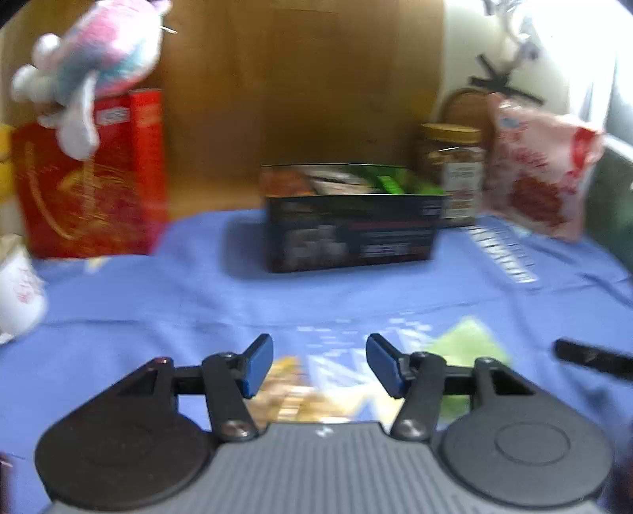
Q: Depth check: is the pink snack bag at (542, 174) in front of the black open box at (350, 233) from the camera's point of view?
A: no
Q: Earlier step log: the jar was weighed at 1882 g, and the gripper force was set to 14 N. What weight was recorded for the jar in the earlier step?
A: 1882 g
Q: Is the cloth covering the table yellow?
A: No, the cloth on the table is blue.
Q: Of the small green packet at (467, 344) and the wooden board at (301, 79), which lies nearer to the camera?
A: small green packet
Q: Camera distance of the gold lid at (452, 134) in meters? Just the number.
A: 0.369
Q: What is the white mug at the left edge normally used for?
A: It is normally used for holding drinks.
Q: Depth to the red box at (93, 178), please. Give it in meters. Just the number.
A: 0.256
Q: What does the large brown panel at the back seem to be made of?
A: Wood
